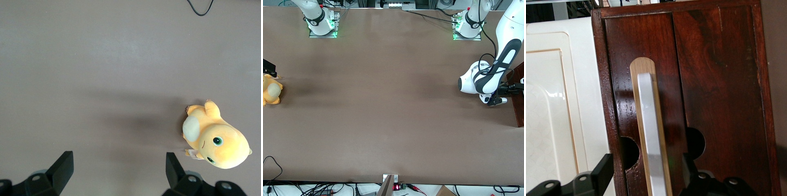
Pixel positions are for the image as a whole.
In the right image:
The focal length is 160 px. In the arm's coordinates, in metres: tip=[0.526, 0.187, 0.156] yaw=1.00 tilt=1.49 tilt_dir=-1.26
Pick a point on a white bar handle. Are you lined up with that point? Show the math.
White bar handle: pixel (652, 138)
Spot straight below the gripper: (650, 150)
Offset right in the image ≈ -0.008 m
Offset up in the image ≈ 0.009 m
Image right, in the arm's axes = (cos(yaw), sin(yaw)) = (cos(1.00), sin(1.00)) = (0.540, 0.841)
Image up, in the arm's axes = (-sin(yaw), cos(yaw)) = (-0.841, 0.540)
Move = offset right * image right + offset up * image up = -0.008 * (0.540, 0.841) + 0.009 * (-0.841, 0.540) = (-0.012, -0.002) m
New position = tip + move = (0.526, 0.187) + (-0.012, -0.002) = (0.514, 0.185) m
Distance to move = sqrt((-0.012)^2 + (-0.002)^2) = 0.012 m
Lined up (within 0.02 m)? 0.012 < 0.02, so yes
